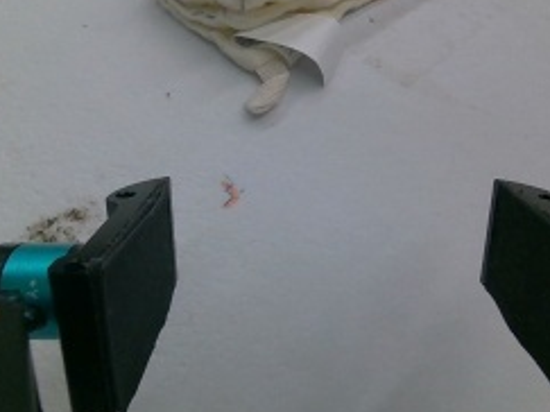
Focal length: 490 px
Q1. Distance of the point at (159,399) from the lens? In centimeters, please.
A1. Approximately 13 cm.

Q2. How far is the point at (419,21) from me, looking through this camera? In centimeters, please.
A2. Approximately 23 cm.

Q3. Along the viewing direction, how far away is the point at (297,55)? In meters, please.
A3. Approximately 0.20 m.

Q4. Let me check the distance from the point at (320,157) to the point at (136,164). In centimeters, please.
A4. Approximately 6 cm.

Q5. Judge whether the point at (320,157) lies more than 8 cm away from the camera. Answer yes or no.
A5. Yes.

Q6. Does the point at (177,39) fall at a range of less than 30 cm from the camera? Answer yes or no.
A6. Yes.

